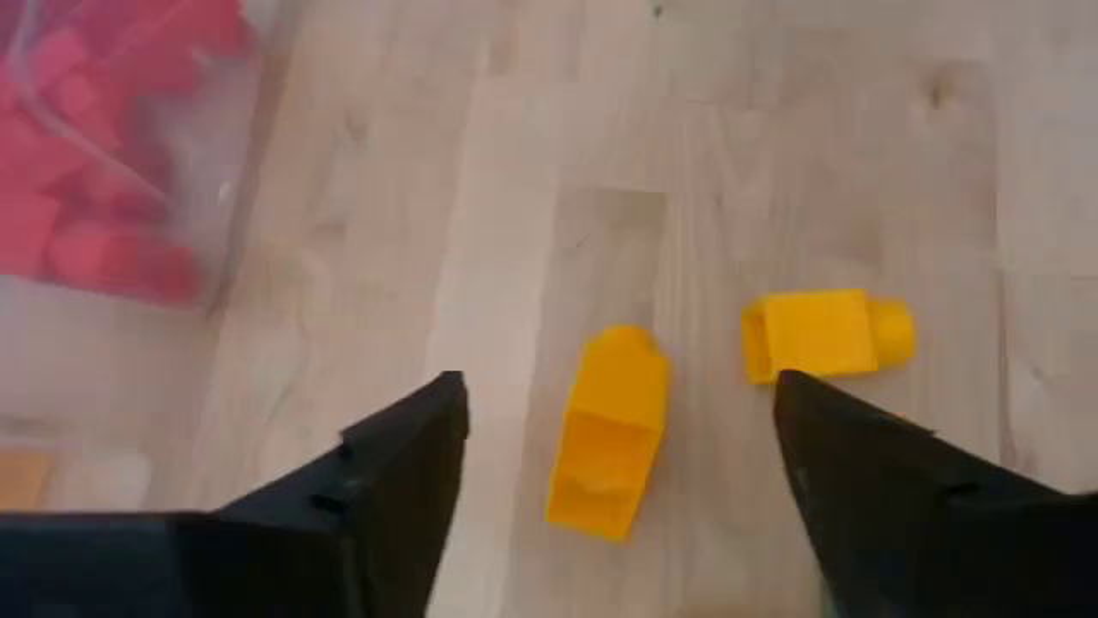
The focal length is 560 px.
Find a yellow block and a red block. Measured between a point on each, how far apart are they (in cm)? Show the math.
Yellow block: at (826, 333), depth ≈ 20.4 cm
Red block: at (112, 258), depth ≈ 19.7 cm
Difference across the image ≈ 26.0 cm
Depth difference = 20.4 − 19.7 = 0.7 cm
Straight-line distance = √(difference across the image² + depth difference²) = √(26.0² + 0.7²) = 26.0 cm
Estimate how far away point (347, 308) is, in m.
0.245
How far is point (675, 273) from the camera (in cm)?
23.9
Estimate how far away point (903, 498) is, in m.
0.067
